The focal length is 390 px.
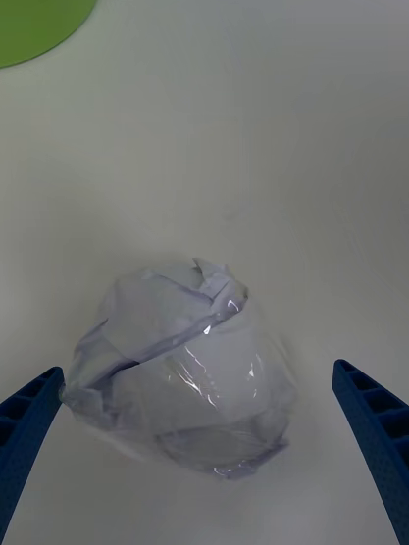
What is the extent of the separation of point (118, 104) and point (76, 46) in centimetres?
4.7

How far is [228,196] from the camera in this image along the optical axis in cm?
20.2

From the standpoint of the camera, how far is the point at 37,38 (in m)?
0.205

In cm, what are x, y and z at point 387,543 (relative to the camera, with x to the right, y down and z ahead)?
(8.0, 11.9, 17.0)

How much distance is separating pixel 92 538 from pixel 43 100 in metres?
0.214

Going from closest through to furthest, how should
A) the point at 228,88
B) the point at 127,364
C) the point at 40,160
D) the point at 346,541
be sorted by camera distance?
the point at 127,364 < the point at 346,541 < the point at 40,160 < the point at 228,88

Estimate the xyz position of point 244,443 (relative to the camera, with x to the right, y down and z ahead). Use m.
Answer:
(0.012, 0.053, 0.119)

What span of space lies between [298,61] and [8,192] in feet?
0.601

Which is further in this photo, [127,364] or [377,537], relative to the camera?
[377,537]

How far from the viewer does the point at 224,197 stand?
20.2 cm

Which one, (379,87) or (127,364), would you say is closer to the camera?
(127,364)

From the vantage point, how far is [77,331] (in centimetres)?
17.8

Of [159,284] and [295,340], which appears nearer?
[159,284]

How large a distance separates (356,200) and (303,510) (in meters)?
0.153

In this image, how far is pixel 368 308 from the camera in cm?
19.4

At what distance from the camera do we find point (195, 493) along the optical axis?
0.166 meters

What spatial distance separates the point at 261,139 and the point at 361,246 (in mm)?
80

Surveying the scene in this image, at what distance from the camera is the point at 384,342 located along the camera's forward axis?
0.190m

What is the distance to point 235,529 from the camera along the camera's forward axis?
6.47 inches

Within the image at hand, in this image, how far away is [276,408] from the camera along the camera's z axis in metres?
0.122

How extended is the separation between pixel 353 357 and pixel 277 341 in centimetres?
3.8

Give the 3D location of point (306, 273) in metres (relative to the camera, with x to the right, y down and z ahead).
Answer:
(0.052, 0.001, 0.195)

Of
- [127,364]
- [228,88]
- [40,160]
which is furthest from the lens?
[228,88]
